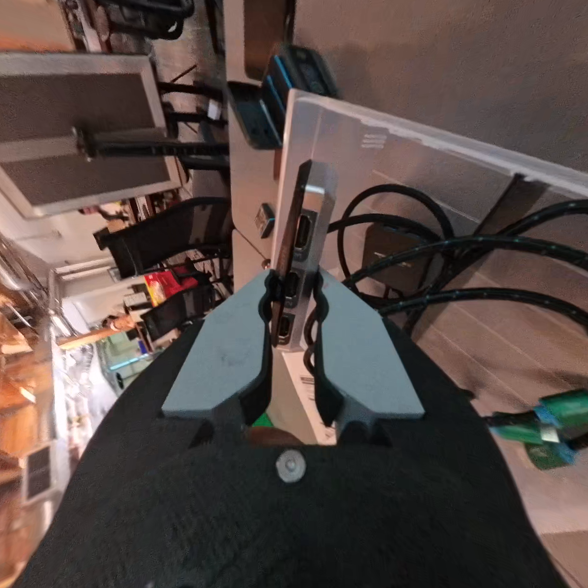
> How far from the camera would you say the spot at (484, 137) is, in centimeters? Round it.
I'd estimate 17cm.
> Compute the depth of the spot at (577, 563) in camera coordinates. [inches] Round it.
It's roughly 8in from the lens.
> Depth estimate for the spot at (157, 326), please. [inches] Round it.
About 87in.
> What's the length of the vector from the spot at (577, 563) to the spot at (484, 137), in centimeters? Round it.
Best guess: 36cm.
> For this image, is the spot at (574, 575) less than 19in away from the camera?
yes
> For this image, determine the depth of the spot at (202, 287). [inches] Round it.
That's 91in.
